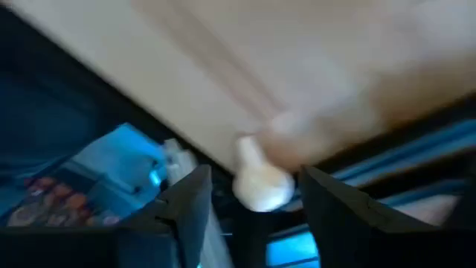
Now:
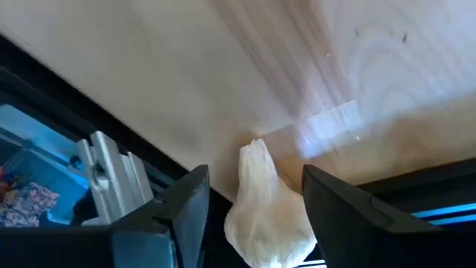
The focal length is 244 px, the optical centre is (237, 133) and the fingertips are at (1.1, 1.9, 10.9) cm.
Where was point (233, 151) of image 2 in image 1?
[233, 142]
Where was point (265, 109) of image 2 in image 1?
[244, 118]
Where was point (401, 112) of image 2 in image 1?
[316, 114]
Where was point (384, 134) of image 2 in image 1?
[314, 126]
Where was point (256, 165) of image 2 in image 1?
[249, 152]
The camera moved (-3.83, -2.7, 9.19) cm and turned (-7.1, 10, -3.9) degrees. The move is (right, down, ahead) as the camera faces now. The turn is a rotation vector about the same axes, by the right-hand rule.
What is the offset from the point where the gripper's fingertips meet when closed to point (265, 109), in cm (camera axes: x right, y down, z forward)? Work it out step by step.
Match in image 1: (244, 118)
Lens distortion: small
Without the rotation = (244, 118) rotated by (7.1, -10, 3.9) degrees = (203, 86)
Disparity in x = 203 − 265 = -62 px
Pixels from centre = 203 − 237 = -34 px
Depth = (focal length × move right − pixels from centre × move ahead) ÷ disparity = (244 × (-3.83) − (-34) × 9.19) ÷ (-62) = (-934.52 − (-312.46)) ÷ (-62) = -622.06 ÷ (-62) = 10.0 cm
Right of the camera = (x − centre x) × depth ÷ focal length = (265 − 237) × 10.0 ÷ 244 = 1.1 cm
Down from the camera = (y − centre y) × depth ÷ focal length = (109 − 133) × 10.0 ÷ 244 = -1.0 cm
From the fingertips = (right, down, depth) − fingertips = (1.1, -1.0, 10.0) − (1.1, 1.9, 10.9) = (0.0, -2.9, -0.9) cm
Is that point where the fingertips would close? no
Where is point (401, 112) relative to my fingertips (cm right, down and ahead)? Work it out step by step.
Match in image 1: (316, 114)
Lens distortion: small
Without the rotation = (316, 114) rotated by (7.1, -10, 3.9) degrees = (274, 88)
Disparity in x = 274 − 401 = -127 px
Pixels from centre = 274 − 237 = 37 px
Depth = (focal length × move right − pixels from centre × move ahead) ÷ disparity = (244 × (-3.83) − 37 × 9.19) ÷ (-127) = (-934.52 − 340.03) ÷ (-127) = -1274.55 ÷ (-127) = 10.0 cm
Right of the camera = (x − centre x) × depth ÷ focal length = (401 − 237) × 10.0 ÷ 244 = 6.7 cm
Down from the camera = (y − centre y) × depth ÷ focal length = (112 − 133) × 10.0 ÷ 244 = -0.9 cm
From the fingertips = (right, down, depth) − fingertips = (6.7, -0.9, 10.0) − (1.1, 1.9, 10.9) = (5.6, -2.8, -0.9) cm
Is that point where the fingertips would close? no
